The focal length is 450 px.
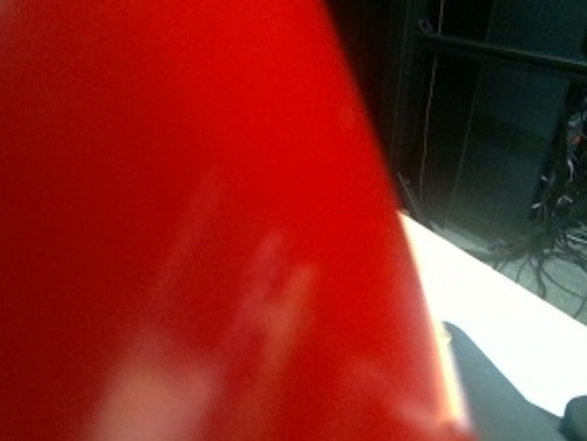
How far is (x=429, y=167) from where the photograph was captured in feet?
5.266

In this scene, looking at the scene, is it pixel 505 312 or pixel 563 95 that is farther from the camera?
pixel 563 95

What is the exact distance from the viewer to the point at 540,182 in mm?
1544

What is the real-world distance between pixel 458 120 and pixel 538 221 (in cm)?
50.7

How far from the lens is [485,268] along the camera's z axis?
0.495m

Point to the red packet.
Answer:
(114,240)

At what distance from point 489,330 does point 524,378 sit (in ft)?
0.185

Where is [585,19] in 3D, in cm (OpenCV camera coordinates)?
(77.5, -53.2, 118.8)

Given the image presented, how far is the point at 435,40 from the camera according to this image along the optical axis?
122.5 centimetres

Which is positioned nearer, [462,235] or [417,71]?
[417,71]

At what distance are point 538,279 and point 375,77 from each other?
89.8 centimetres

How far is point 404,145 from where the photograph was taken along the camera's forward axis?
1.463 metres

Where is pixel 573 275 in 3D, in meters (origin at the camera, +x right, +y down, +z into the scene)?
(0.987, 0.193, 1.563)

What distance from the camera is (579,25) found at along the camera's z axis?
120.1cm

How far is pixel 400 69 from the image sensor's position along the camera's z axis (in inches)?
50.54

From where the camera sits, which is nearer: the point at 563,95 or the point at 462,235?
the point at 563,95

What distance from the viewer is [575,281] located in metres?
1.535

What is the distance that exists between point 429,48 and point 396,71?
105mm
